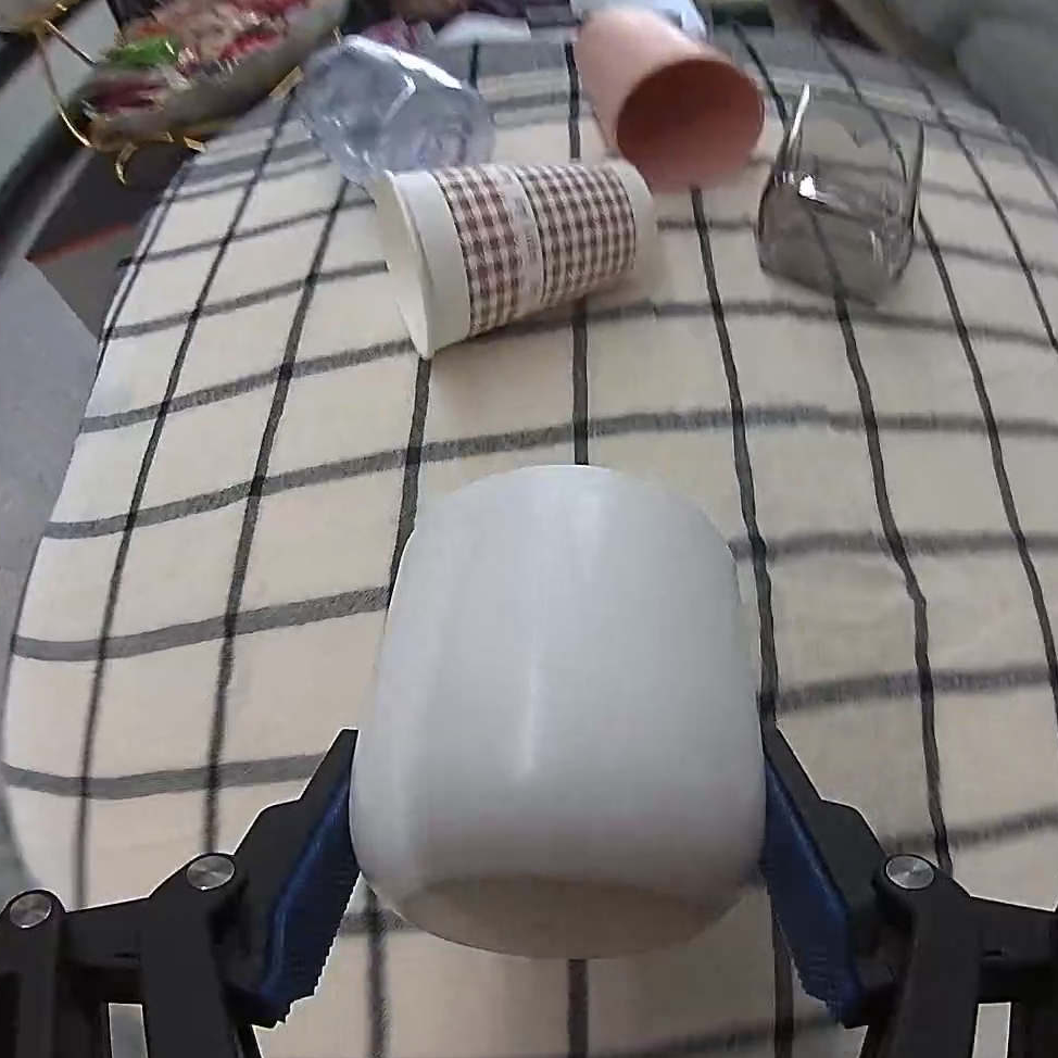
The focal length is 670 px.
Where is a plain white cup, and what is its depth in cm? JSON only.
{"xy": [556, 788], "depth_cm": 7.7}
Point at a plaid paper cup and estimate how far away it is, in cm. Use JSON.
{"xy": [490, 243], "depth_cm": 19.6}
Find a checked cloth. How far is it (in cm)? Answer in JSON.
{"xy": [973, 504], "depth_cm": 21.3}
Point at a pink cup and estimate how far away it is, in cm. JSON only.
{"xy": [677, 106], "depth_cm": 24.8}
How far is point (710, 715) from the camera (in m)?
0.09
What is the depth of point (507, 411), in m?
0.23
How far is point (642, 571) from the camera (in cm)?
9.6
